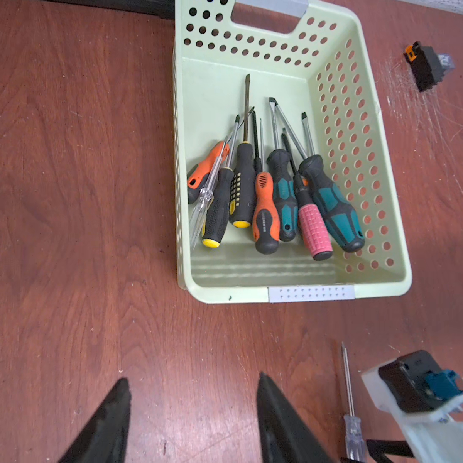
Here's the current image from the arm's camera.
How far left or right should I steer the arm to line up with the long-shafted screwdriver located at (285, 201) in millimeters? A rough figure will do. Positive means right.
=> 99
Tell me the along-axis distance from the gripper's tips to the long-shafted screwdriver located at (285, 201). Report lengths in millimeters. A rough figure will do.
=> 212
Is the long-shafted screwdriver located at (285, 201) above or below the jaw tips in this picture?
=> above
